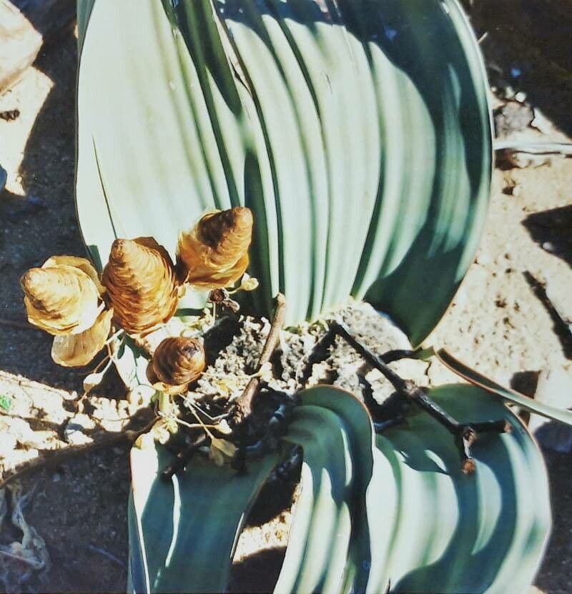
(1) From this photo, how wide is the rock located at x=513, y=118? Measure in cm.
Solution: 3.0 centimeters
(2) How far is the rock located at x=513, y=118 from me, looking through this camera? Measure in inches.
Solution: 30.2 inches
